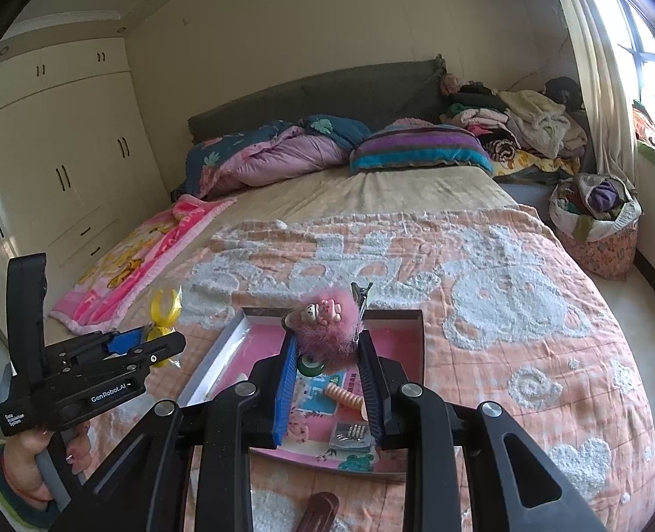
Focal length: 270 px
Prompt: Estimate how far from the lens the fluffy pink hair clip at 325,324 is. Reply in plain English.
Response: 11.7 centimeters, roughly.

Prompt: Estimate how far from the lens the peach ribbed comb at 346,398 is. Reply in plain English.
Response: 28.7 centimeters, roughly.

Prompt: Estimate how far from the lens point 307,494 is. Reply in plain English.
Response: 20.9 centimeters, roughly.

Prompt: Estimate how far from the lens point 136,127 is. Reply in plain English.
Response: 206.3 centimeters, roughly.

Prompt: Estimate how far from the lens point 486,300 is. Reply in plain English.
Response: 38.3 centimeters, roughly.

